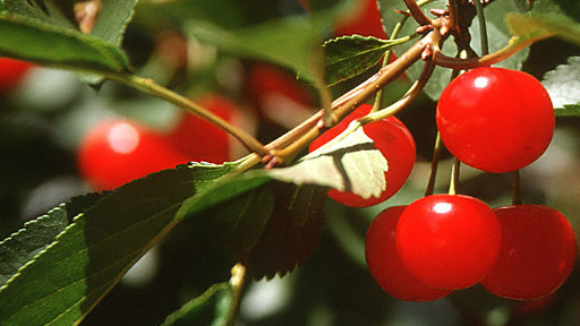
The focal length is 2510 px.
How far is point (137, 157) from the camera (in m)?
0.520
